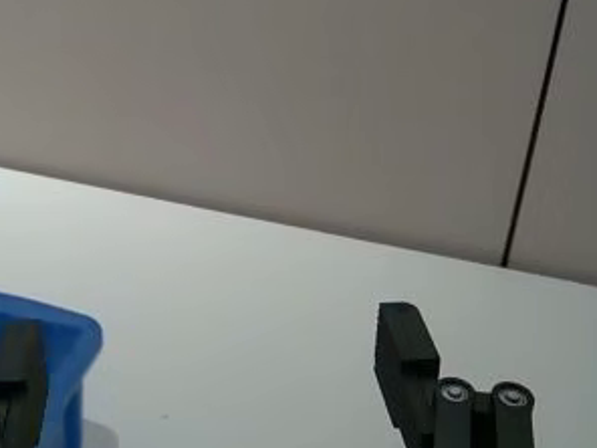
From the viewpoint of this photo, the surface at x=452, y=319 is 520 mm away.
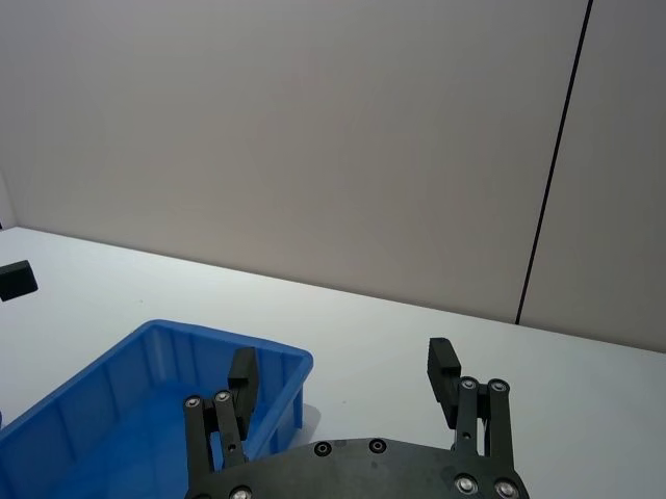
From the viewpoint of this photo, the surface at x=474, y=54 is 483 mm away.
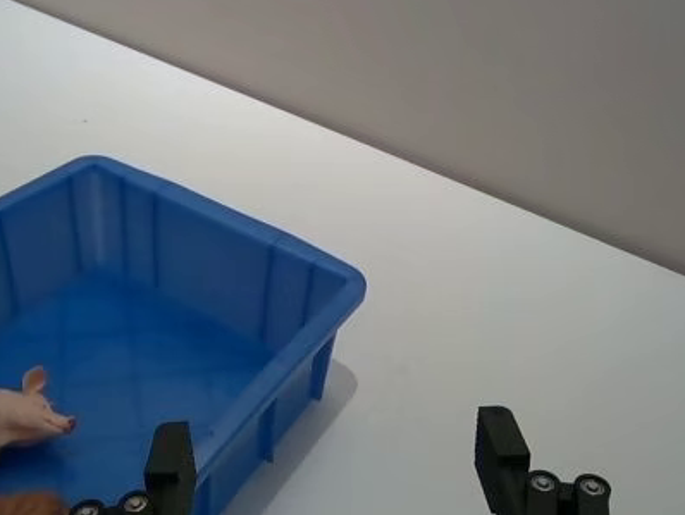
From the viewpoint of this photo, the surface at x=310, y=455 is 317 mm away.
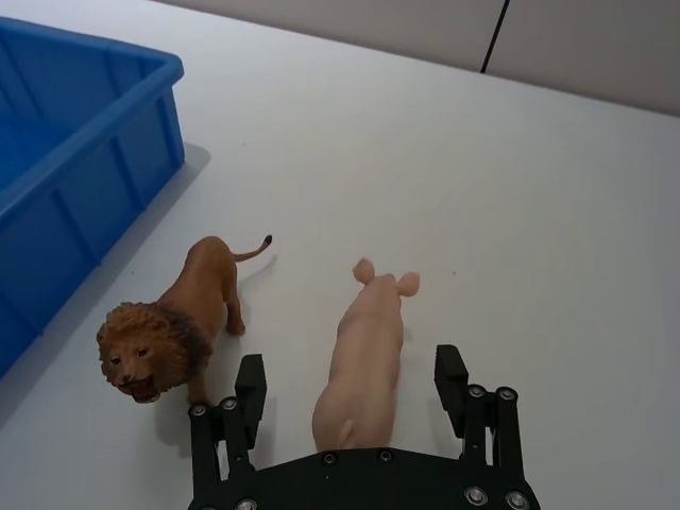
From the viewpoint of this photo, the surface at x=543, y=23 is 423 mm away.
